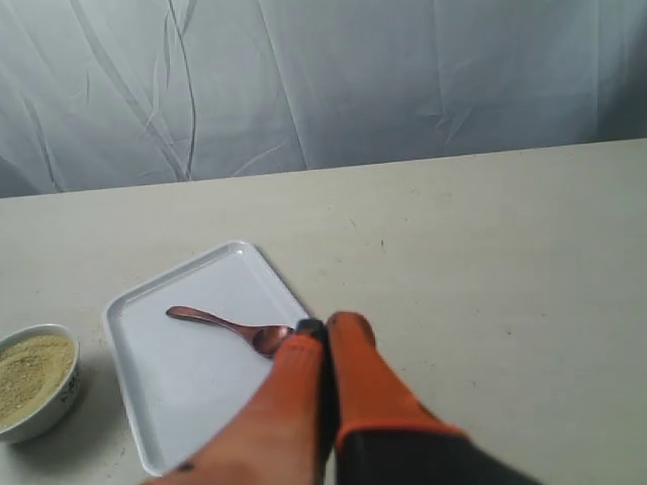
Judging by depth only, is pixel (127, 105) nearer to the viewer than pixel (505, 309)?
Nope
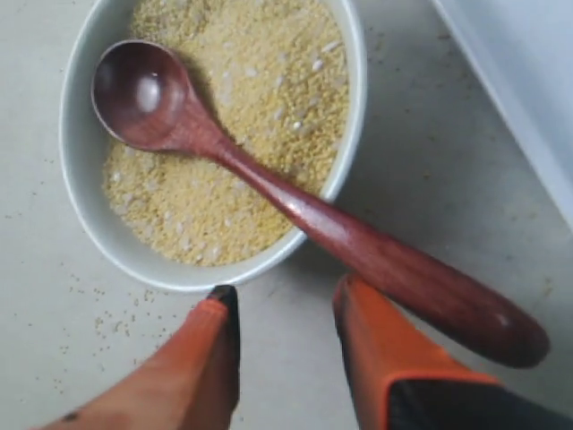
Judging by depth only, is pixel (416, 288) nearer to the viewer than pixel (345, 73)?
Yep
